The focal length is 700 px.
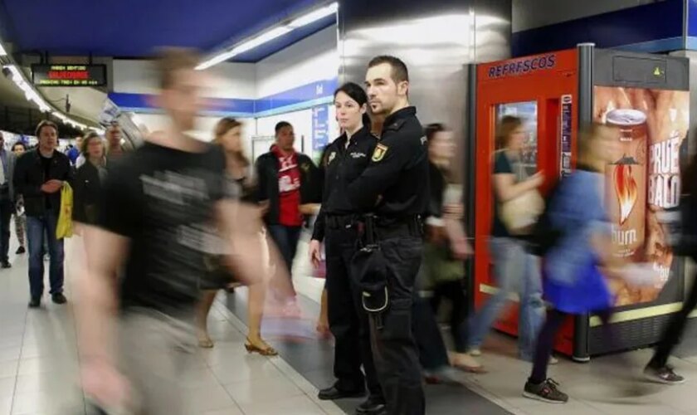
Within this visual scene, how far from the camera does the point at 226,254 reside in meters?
2.24

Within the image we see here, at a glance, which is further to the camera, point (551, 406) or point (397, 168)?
point (551, 406)

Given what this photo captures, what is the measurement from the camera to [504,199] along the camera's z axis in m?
3.99

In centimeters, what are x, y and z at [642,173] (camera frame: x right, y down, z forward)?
(184, -21, 441)

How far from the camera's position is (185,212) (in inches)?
80.0

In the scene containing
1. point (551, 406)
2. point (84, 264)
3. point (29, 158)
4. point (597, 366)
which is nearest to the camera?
point (84, 264)

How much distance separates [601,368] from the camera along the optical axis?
13.7ft

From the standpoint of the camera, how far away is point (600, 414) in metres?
3.44

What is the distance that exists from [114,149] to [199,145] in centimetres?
435

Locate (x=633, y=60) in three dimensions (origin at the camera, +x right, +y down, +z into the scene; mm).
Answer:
(1737, -898, 4297)

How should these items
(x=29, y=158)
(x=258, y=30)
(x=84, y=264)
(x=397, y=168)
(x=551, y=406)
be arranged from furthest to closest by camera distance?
1. (x=258, y=30)
2. (x=29, y=158)
3. (x=551, y=406)
4. (x=397, y=168)
5. (x=84, y=264)

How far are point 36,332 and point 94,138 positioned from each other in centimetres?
173

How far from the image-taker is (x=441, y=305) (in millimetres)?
4484

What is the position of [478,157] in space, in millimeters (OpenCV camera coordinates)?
(928, -359, 5039)

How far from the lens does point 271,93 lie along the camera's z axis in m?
13.9

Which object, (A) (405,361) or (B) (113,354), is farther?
(A) (405,361)

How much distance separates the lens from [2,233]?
8102mm

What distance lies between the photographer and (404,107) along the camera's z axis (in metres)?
2.96

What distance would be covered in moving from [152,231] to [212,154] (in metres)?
0.32

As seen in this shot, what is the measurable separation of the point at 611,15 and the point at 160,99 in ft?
13.6

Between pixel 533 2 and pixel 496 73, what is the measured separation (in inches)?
60.2

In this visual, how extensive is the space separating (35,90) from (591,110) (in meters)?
20.7

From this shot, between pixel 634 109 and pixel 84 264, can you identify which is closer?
pixel 84 264
